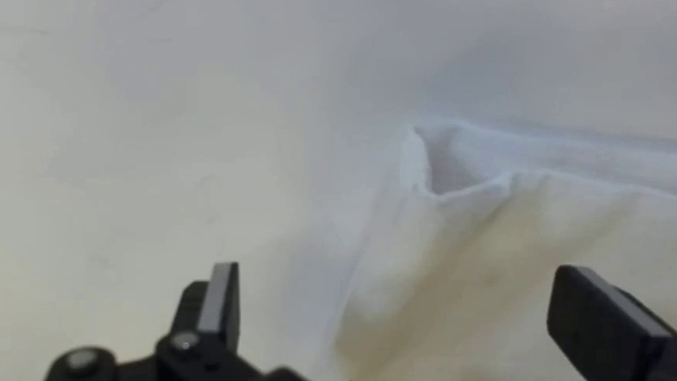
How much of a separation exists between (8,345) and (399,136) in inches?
8.00

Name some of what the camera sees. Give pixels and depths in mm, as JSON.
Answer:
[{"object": "towel", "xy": [518, 321], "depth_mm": 216}]

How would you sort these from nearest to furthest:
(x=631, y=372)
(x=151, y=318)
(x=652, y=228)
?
(x=631, y=372)
(x=652, y=228)
(x=151, y=318)

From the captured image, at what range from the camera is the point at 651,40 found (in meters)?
0.179

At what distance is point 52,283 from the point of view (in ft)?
0.763

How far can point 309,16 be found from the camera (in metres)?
0.181

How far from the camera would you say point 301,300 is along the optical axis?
228 millimetres

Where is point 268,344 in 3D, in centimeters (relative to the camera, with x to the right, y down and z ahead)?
(-3.0, 6.6, 23.9)

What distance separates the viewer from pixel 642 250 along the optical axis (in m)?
0.204

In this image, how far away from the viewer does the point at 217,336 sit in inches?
4.64

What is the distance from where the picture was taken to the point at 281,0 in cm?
17.9

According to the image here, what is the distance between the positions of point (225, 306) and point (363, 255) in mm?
89

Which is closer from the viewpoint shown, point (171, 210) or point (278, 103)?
point (278, 103)

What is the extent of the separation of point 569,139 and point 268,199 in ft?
0.337

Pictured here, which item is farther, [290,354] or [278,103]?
[290,354]

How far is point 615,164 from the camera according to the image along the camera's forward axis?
0.195 m

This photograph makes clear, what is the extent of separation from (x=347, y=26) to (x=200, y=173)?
74 millimetres

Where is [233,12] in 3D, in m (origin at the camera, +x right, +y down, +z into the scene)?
(-0.033, -0.056, 0.182)
